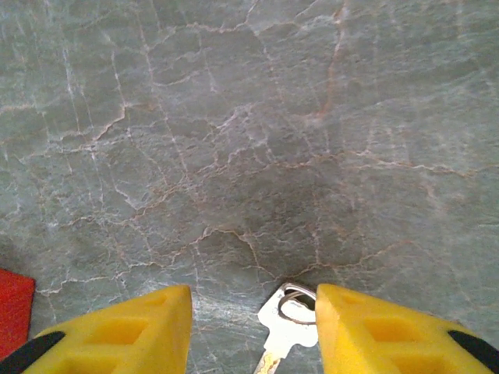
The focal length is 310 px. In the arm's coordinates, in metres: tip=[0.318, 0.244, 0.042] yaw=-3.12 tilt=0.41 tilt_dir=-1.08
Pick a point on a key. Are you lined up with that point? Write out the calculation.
Key: at (286, 333)
Spot straight below the gripper: (266, 269)
Error right in the picture ≈ 0.007 m
Error up in the picture ≈ -0.025 m
Picture right, in the arm's axes = (cos(yaw), sin(yaw)) = (cos(-3.12), sin(-3.12)) = (-1.000, -0.022)
Picture up, in the arm's axes = (-sin(yaw), cos(yaw)) = (0.022, -1.000)
Move = error right × picture right + error up × picture up = 0.007 × (-1.000, -0.022) + (-0.025) × (0.022, -1.000) = (-0.008, 0.025) m
Goal = tip + move = (0.318, 0.244) + (-0.008, 0.025) = (0.310, 0.269) m
Length of the move = √((-0.008)² + 0.025²) = 0.026 m
Lined up (within 0.02 m)? 0.026 ≥ 0.02, so no
